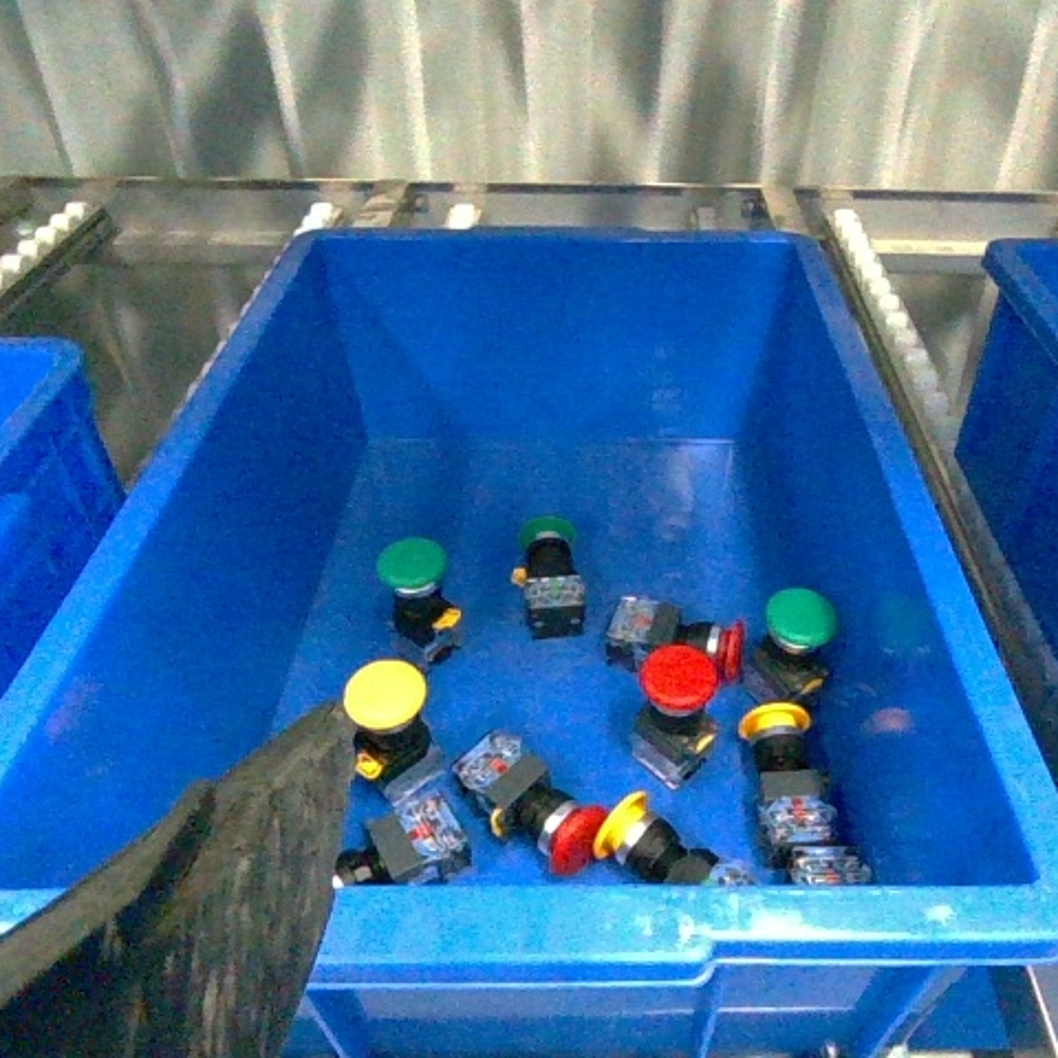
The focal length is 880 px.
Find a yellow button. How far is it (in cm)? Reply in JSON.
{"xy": [384, 695], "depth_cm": 42.4}
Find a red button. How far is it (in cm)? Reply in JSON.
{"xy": [677, 673], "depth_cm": 44.8}
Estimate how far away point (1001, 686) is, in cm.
30.9
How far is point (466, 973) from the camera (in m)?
0.228
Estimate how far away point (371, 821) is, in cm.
41.1
